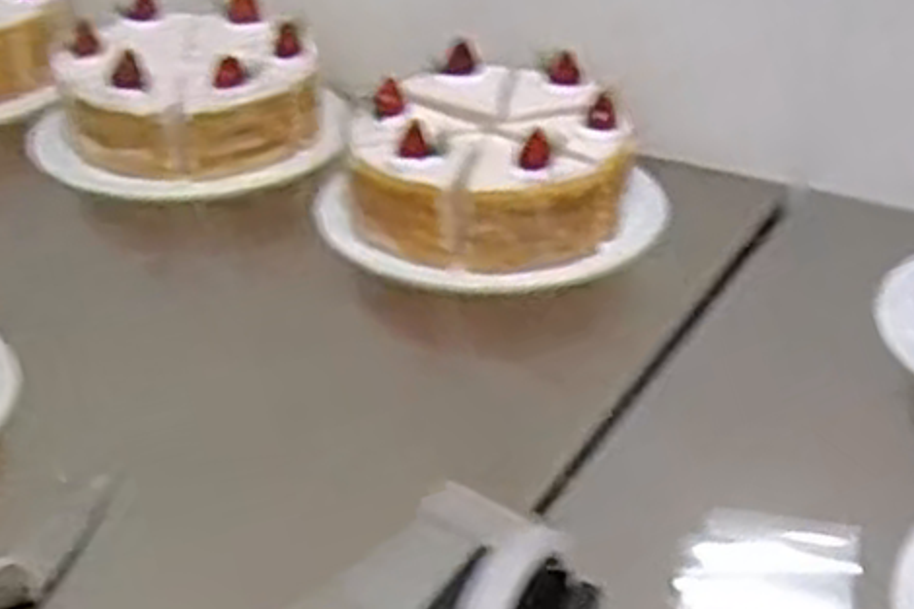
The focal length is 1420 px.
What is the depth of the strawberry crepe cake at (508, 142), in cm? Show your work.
Opposite edges: (345, 156), (636, 156)
Physical span ≈ 17.9 cm
Apparent span = 636 − 345 = 291 px
Distance = focal length × physical span / apparent span = 1420 × 17.9 / 291 = 87.3 cm
